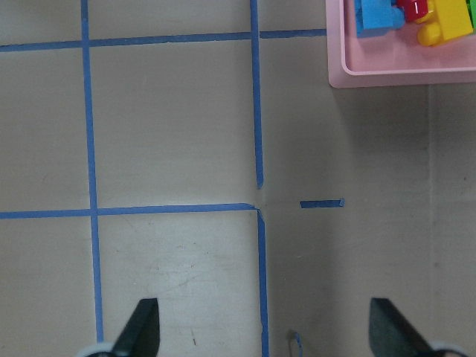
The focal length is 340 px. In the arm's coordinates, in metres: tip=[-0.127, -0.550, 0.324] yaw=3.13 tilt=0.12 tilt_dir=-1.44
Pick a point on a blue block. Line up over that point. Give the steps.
Blue block: at (377, 18)
Spot straight below the gripper: (255, 222)
Offset right in the picture: about 0.163 m
Offset up in the picture: about 0.264 m
Picture right, in the arm's axes = (cos(yaw), sin(yaw)) = (cos(3.13), sin(3.13)) = (-1.000, 0.012)
Picture up, in the arm's axes = (-sin(yaw), cos(yaw)) = (-0.012, -1.000)
Move = offset right * picture right + offset up * picture up = 0.163 * (-1.000, 0.012) + 0.264 * (-0.012, -1.000) = (-0.166, -0.262) m
Goal = tip + move = (-0.127, -0.550) + (-0.166, -0.262) = (-0.293, -0.812) m
Length of the move = sqrt((-0.166)^2 + (-0.262)^2) = 0.310 m
Lined up already (within 0.02 m)? 0.310 >= 0.02, so no
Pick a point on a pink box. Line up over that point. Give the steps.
Pink box: at (392, 59)
Spot straight below the gripper: (255, 222)
Offset right in the picture: about 0.195 m
Offset up in the picture: about 0.223 m
Picture right, in the arm's axes = (cos(yaw), sin(yaw)) = (cos(3.13), sin(3.13)) = (-1.000, 0.012)
Picture up, in the arm's axes = (-sin(yaw), cos(yaw)) = (-0.012, -1.000)
Move = offset right * picture right + offset up * picture up = 0.195 * (-1.000, 0.012) + 0.223 * (-0.012, -1.000) = (-0.198, -0.221) m
Goal = tip + move = (-0.127, -0.550) + (-0.198, -0.221) = (-0.325, -0.771) m
Length of the move = sqrt((-0.198)^2 + (-0.221)^2) = 0.297 m
Lined up already (within 0.02 m)? 0.297 >= 0.02, so no
